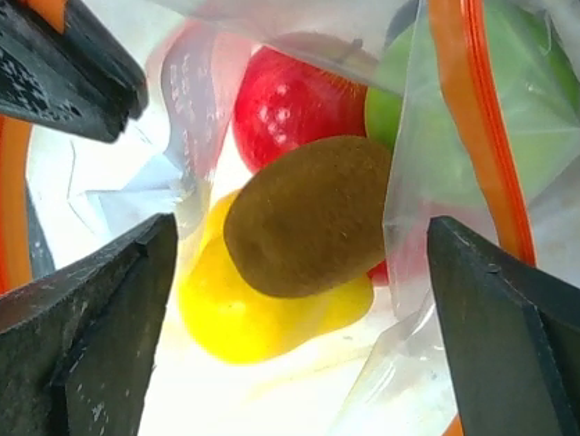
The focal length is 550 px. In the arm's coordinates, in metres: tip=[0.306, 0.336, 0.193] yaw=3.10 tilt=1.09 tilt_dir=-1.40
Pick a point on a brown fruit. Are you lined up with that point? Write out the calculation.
Brown fruit: pixel (307, 214)
Going straight down, the gripper lands at: (344, 227)
Gap right in the image ≈ -0.011 m
Gap up in the image ≈ 0.004 m
Image right, in the arm's axes = (cos(yaw), sin(yaw)) = (cos(3.10), sin(3.10)) = (-0.999, 0.042)
Image up, in the arm's axes = (-sin(yaw), cos(yaw)) = (-0.042, -0.999)
Move = gap right * image right + gap up * image up = -0.011 * (-0.999, 0.042) + 0.004 * (-0.042, -0.999) = (0.011, -0.004) m
Goal = tip + move = (0.306, 0.336) + (0.011, -0.004) = (0.317, 0.332) m
Length of the move = sqrt(0.011^2 + (-0.004)^2) = 0.012 m
Lined up (within 0.02 m)? 0.012 < 0.02, so yes
